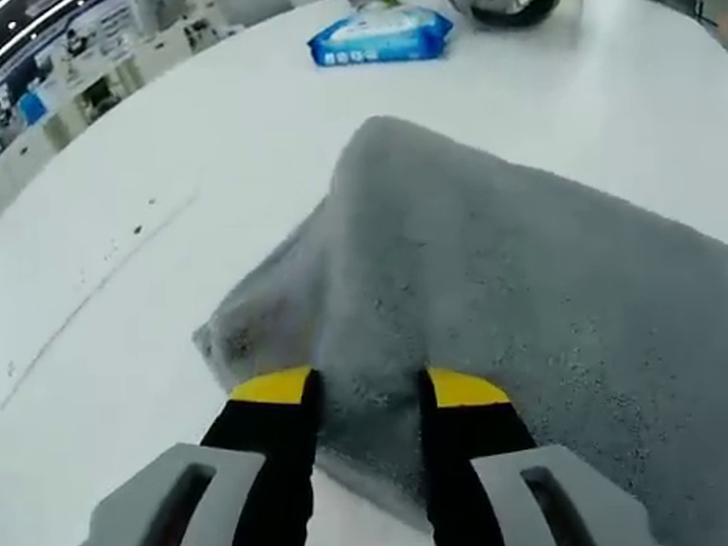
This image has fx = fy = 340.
The surface at (607, 155) lies at a distance from the surface at (158, 175) of about 38.2 cm.
The surface at (466, 38) lies at a distance from the surface at (381, 86) of about 18.3 cm.
The surface at (485, 194) lies at a distance from the surface at (185, 228) of about 19.6 cm.
The distance from the camera to the surface at (607, 155) comes out to 18.1 cm.
The distance from the camera to the surface at (158, 175) comes out to 26.8 cm.
The camera depth at the surface at (381, 86) is 28.6 cm.
The z-distance from the camera to the surface at (466, 38) is 34.6 cm.
